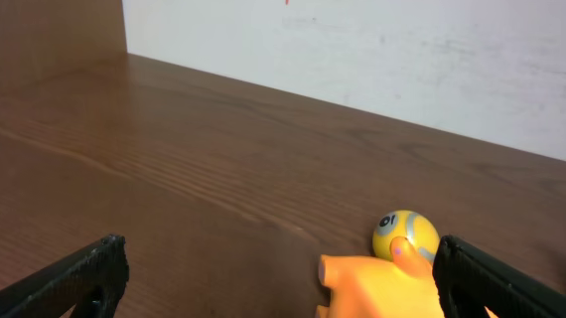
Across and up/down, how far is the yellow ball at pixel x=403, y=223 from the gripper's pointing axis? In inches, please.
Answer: The alignment correction needed for the yellow ball at pixel x=403, y=223 in the gripper frame is 4 in to the right and 5 in down.
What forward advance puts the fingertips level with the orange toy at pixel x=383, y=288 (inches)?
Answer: 3 in ahead.
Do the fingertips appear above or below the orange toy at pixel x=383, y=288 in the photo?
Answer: In the photo, the fingertips are above the orange toy at pixel x=383, y=288.
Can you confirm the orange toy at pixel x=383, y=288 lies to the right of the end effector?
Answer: Yes
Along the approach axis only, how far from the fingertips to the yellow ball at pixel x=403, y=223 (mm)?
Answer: Looks like 150 mm.
